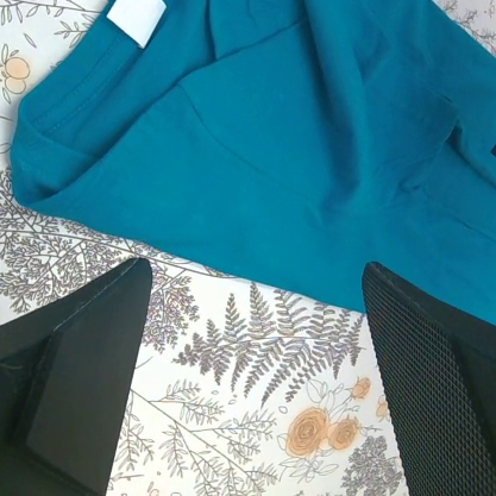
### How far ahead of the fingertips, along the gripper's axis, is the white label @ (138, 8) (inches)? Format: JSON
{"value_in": 5.6}

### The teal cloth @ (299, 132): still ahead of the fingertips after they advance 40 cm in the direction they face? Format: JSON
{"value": false}

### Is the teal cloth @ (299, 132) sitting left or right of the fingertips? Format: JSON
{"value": "right"}

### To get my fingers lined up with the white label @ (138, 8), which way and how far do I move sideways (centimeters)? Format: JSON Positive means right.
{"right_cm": -5.8}

